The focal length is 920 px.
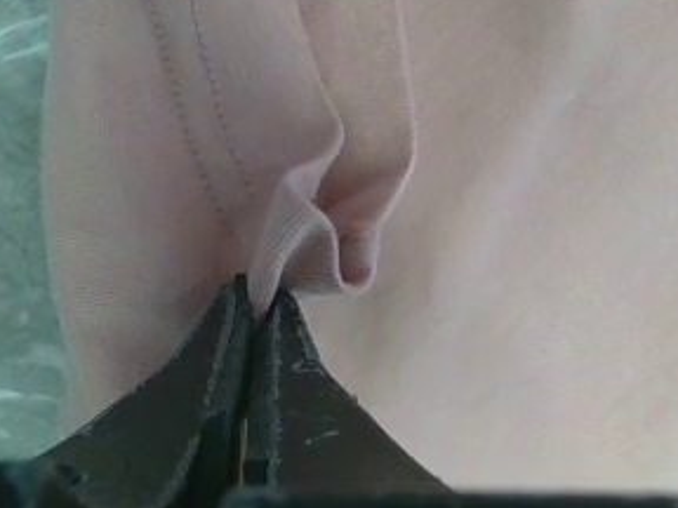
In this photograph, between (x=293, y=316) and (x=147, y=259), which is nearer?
(x=293, y=316)

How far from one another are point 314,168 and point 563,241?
0.262 ft

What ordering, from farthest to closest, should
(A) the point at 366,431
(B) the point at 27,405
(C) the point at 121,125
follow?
(B) the point at 27,405 → (C) the point at 121,125 → (A) the point at 366,431

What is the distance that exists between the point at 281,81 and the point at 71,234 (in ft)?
0.166

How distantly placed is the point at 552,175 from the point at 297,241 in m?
0.082

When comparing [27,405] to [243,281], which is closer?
[243,281]

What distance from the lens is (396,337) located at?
23.1 cm

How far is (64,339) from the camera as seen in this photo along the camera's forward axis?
0.190 m

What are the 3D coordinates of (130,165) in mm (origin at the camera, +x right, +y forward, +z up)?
(-40, 173, 17)

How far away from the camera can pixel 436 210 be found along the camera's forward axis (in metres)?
0.212

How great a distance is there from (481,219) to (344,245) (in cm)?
4.6

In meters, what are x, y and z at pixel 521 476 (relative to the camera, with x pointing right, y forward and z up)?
(0.052, 0.272, -0.064)

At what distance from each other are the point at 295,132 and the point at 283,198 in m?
0.017

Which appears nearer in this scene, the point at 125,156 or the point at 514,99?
the point at 125,156

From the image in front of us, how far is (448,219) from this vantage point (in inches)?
8.45

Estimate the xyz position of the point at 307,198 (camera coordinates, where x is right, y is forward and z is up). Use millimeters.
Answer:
(-6, 174, 11)

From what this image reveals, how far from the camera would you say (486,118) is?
0.660 feet

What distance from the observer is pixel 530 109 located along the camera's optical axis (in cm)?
20.2

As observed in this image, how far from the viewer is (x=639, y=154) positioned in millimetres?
214

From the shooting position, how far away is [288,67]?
0.552ft

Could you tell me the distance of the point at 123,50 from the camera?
0.165 metres

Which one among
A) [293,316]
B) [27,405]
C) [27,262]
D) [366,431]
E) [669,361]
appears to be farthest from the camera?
[669,361]

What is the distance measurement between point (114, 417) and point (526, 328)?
0.535ft
